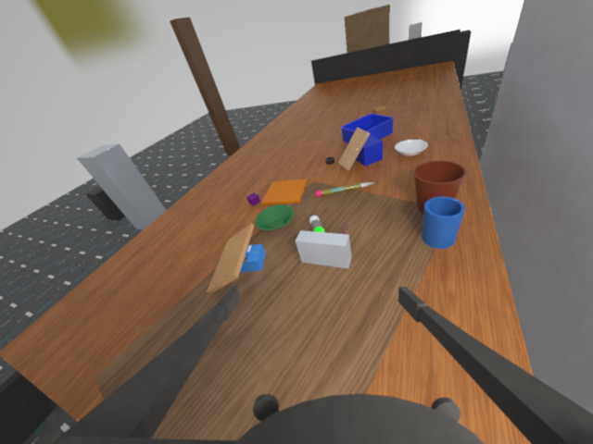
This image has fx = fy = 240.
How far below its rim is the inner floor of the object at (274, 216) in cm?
2.0

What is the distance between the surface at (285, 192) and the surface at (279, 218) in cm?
10.3

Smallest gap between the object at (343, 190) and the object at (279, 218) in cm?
8.1

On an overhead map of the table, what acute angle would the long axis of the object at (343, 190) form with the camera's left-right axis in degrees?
1

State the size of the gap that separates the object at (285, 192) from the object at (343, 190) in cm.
3.8

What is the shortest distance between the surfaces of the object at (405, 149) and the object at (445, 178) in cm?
17.6

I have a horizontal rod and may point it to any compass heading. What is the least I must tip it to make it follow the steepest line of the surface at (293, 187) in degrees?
0

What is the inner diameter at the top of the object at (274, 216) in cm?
8.0

